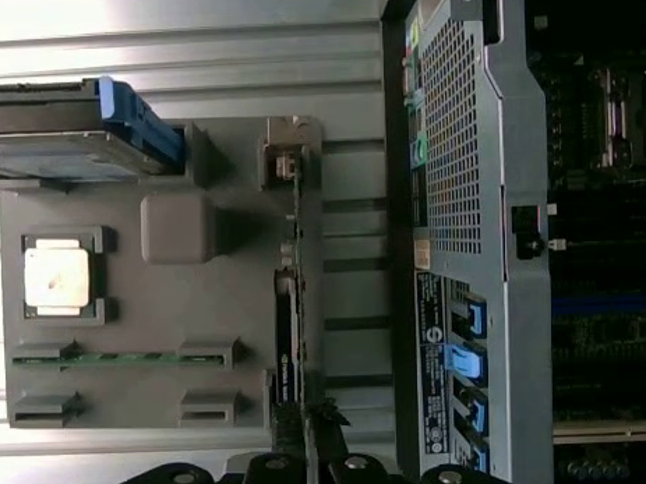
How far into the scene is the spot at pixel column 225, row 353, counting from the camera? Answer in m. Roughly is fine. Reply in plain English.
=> The camera is separated from the spot at pixel column 225, row 353 by 0.34 m.
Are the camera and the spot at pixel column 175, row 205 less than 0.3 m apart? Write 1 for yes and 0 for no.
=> 1
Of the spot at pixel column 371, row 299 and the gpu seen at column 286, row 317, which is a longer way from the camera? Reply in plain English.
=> Of the spot at pixel column 371, row 299 and the gpu seen at column 286, row 317, the one farther from the camera is the spot at pixel column 371, row 299.
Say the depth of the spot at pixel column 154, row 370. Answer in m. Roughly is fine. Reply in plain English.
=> Relative to the camera, the spot at pixel column 154, row 370 sits at a depth of 0.36 m.
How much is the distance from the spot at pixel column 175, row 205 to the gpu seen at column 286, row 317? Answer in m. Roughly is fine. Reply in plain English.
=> The straight-line distance between the spot at pixel column 175, row 205 and the gpu seen at column 286, row 317 is 0.10 m.
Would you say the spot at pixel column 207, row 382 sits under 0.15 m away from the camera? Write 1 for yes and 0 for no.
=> 0
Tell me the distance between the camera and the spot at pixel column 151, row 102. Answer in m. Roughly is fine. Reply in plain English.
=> The spot at pixel column 151, row 102 lies at roughly 0.37 m from the camera.
